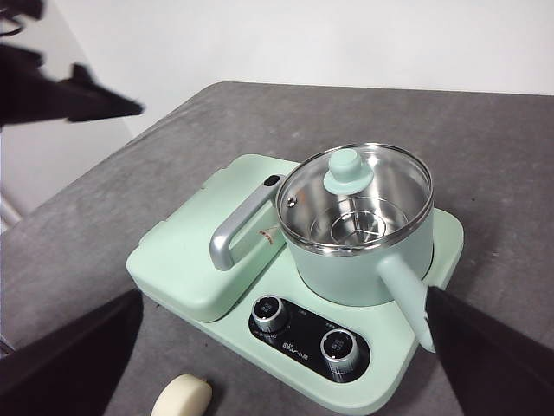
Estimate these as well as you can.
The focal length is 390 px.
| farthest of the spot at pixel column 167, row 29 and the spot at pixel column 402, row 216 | The spot at pixel column 167, row 29 |
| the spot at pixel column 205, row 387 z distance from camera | 412 mm |
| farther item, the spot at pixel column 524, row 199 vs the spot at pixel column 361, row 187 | The spot at pixel column 524, row 199 |
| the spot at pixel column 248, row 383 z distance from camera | 424 mm |
